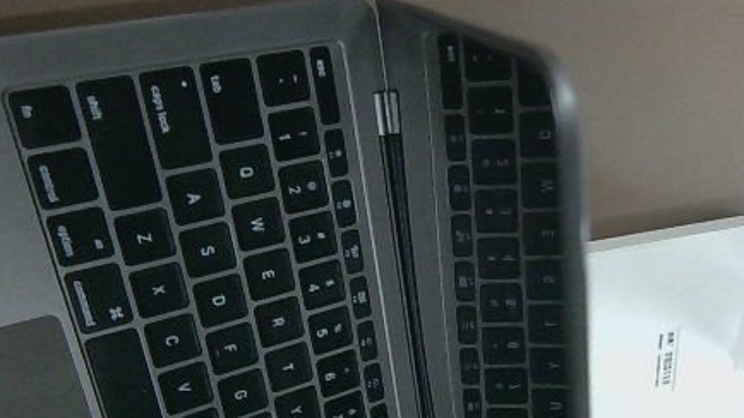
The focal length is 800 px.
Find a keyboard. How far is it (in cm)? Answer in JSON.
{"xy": [196, 184], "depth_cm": 26.9}
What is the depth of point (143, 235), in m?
0.266
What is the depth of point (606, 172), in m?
0.359
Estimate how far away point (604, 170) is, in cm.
35.8
